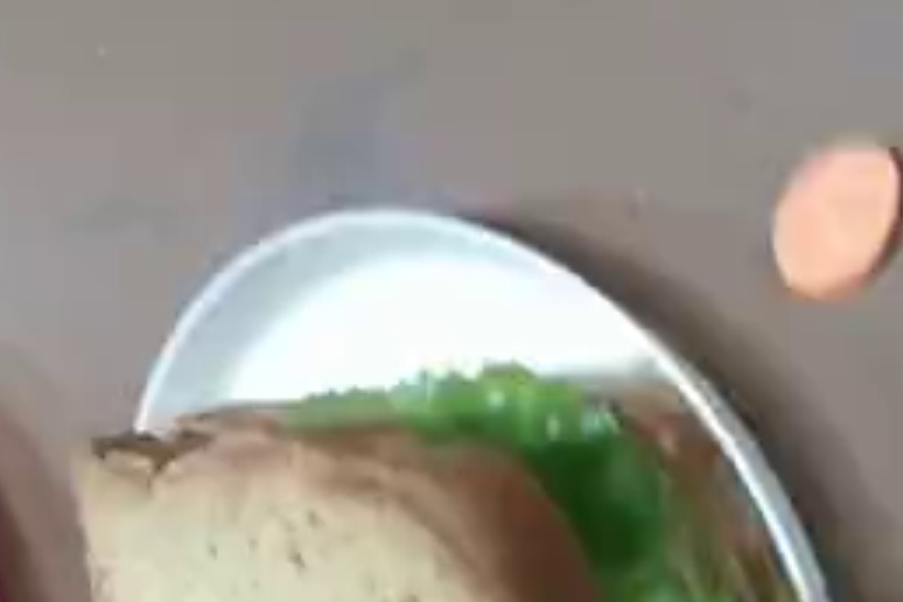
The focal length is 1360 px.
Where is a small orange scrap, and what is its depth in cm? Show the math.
Position in the image: (838, 215)
Opposite edges: (845, 141), (845, 295)
Size in the image = 295 − 141 = 154 px
True size ≈ 2.3 cm
Depth = focal length × true size ÷ size in the image = 1360 × 2.3 ÷ 154 = 20.3 cm
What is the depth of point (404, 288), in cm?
26.5
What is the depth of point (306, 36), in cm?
28.0
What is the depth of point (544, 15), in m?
0.238
